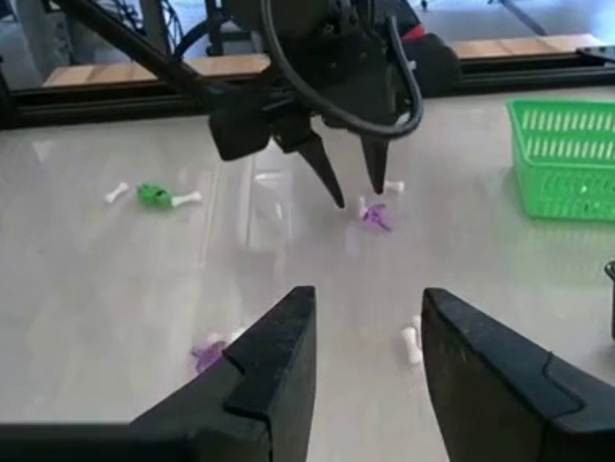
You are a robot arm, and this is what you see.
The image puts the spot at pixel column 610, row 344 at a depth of 31 centimeters.
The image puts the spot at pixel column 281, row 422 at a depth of 6 centimeters.
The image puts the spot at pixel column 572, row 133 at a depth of 45 centimeters.
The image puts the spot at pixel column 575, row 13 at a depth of 334 centimeters.
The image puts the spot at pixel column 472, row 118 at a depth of 55 centimeters.
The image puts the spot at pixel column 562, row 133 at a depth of 45 centimeters.
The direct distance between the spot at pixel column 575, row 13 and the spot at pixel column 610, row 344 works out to 374 centimeters.
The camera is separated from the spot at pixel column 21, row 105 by 61 centimeters.
